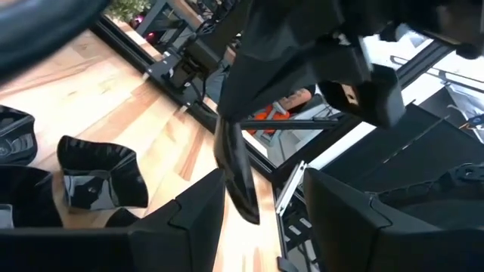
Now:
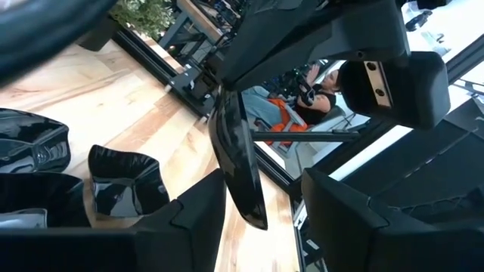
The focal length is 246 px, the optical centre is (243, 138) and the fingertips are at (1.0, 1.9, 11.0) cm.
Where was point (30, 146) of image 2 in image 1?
out of view
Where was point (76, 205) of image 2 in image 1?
[44, 200]
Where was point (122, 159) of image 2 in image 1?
[96, 150]
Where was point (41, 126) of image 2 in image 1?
[1, 116]
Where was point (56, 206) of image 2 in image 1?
[23, 201]
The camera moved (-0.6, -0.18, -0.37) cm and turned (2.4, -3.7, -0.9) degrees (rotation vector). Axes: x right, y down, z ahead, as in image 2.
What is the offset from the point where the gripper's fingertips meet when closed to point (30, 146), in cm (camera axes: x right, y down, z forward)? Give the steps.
In image 1: out of view, so can't triangulate
Depth ≈ 22.8 cm
Right of the camera ≈ -20.1 cm
Down from the camera ≈ 0.8 cm
From the fingertips = (right, down, depth) − fingertips = (-20.1, 0.8, 22.8) − (1.0, 1.9, 11.0) = (-21.1, -1.1, 11.8) cm
If I closed now, would that point be between the fingertips? no
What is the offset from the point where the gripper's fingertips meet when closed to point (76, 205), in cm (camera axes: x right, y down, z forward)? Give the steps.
In image 1: (44, 200)
Lens distortion: small
With the camera's turn undone = (44, 200) rotated by (-2.4, 3.7, 0.9) degrees = (66, 205)
Disparity in x = 66 − 76 = -10 px
Pixels from centre = 66 − 243 = -177 px
Depth = (focal length × move right − pixels from centre × move ahead) ÷ disparity = (246 × (-0.6) − (-177) × (-0.37)) ÷ (-10) = (-147.6 − 65.49) ÷ (-10) = -213.09 ÷ (-10) = 21.3 cm
Right of the camera ≈ -14.7 cm
Down from the camera ≈ 6.0 cm
From the fingertips = (right, down, depth) − fingertips = (-14.7, 6.0, 21.3) − (1.0, 1.9, 11.0) = (-15.7, 4.1, 10.3) cm
If I closed now, would that point be between the fingertips? no
